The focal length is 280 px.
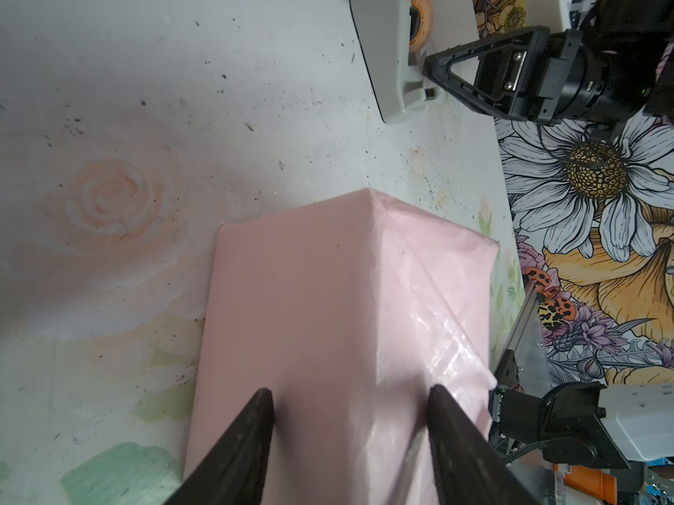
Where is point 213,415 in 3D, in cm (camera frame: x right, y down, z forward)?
(-5.8, 7.2, 14.0)

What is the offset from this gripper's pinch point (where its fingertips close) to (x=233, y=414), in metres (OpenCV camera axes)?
(-0.047, 0.015, 0.028)

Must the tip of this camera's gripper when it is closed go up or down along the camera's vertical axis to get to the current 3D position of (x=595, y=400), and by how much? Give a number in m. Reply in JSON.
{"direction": "down", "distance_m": 0.118}

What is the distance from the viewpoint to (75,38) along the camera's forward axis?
13.7 centimetres

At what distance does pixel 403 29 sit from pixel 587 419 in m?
0.449

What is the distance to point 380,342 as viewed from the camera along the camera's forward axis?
0.249 feet

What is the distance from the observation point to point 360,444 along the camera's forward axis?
0.236 feet

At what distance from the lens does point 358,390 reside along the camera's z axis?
74mm

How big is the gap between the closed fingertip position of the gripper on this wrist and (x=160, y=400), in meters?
0.117

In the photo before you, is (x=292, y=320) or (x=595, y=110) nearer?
(x=292, y=320)

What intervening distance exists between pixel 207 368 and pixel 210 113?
0.454 feet

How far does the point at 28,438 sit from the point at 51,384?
0.020 metres

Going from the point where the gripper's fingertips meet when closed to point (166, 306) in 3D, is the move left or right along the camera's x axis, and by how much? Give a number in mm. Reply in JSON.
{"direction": "left", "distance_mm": 96}

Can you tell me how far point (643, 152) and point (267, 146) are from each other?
60.5 centimetres

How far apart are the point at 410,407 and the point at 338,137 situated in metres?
0.213

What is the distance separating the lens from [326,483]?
0.249 feet

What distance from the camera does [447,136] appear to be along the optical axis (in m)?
0.377

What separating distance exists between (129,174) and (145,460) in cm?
13.6

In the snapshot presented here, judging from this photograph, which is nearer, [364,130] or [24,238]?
[24,238]

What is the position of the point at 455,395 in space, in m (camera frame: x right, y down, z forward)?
(0.039, 0.044, 0.092)

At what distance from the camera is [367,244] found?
80 millimetres

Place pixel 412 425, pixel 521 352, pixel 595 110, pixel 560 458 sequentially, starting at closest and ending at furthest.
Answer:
1. pixel 412 425
2. pixel 595 110
3. pixel 560 458
4. pixel 521 352

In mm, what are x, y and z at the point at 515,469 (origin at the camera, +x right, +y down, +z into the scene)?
(321, 363, 505)

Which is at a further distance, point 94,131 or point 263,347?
point 94,131

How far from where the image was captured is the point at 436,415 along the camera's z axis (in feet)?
0.278

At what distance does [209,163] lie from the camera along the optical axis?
175 millimetres

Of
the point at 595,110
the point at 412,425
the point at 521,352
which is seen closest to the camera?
the point at 412,425
